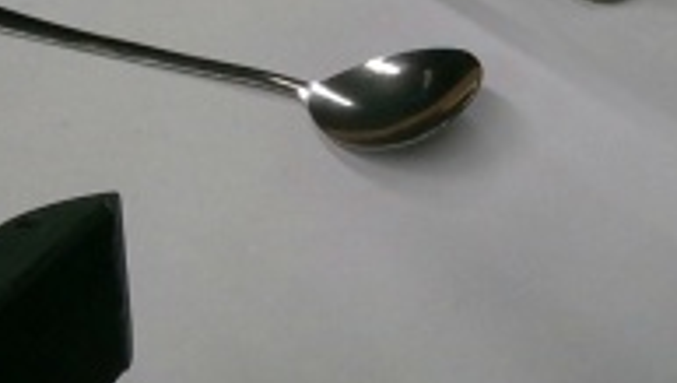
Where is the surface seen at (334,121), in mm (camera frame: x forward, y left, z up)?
(195, 0, 18)

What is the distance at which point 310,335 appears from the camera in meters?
0.166

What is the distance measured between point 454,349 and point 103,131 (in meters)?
0.117

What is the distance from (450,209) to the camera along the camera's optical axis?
18.3 centimetres

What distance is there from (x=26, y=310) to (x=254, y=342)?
98 millimetres

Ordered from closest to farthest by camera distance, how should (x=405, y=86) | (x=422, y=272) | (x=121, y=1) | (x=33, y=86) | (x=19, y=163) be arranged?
(x=422, y=272)
(x=405, y=86)
(x=19, y=163)
(x=33, y=86)
(x=121, y=1)

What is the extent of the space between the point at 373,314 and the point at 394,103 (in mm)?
55

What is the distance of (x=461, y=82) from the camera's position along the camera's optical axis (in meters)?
0.187

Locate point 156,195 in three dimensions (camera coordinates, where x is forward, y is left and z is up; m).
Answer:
(0.199, 0.045, -0.001)

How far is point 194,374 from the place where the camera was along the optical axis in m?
0.164

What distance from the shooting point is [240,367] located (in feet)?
0.536

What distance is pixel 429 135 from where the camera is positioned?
0.656ft

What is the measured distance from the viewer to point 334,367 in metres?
0.160

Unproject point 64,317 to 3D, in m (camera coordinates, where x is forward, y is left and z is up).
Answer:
(0.078, 0.026, -0.012)

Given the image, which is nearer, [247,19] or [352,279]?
[352,279]

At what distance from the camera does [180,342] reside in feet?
0.558

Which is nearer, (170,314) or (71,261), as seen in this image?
(71,261)

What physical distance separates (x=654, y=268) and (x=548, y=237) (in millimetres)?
24

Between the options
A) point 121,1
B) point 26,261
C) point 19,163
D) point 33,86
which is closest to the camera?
point 26,261

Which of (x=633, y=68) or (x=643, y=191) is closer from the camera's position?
(x=643, y=191)

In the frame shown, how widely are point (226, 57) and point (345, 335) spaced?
10.2 cm

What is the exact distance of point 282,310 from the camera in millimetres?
171
